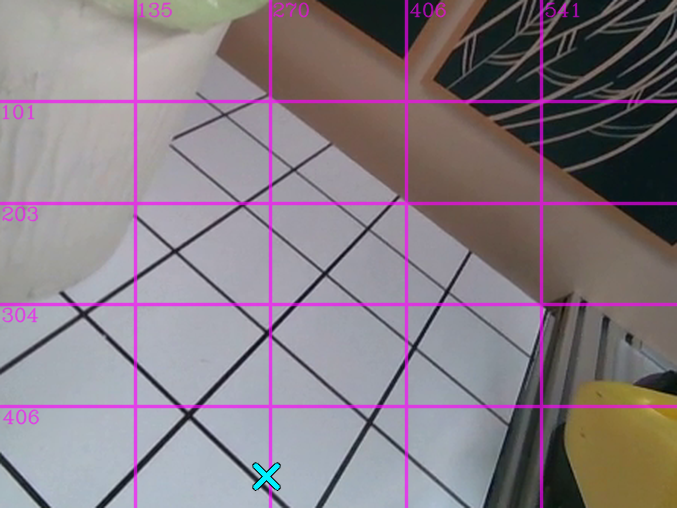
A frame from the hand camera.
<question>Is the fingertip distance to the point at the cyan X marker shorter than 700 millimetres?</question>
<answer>yep</answer>
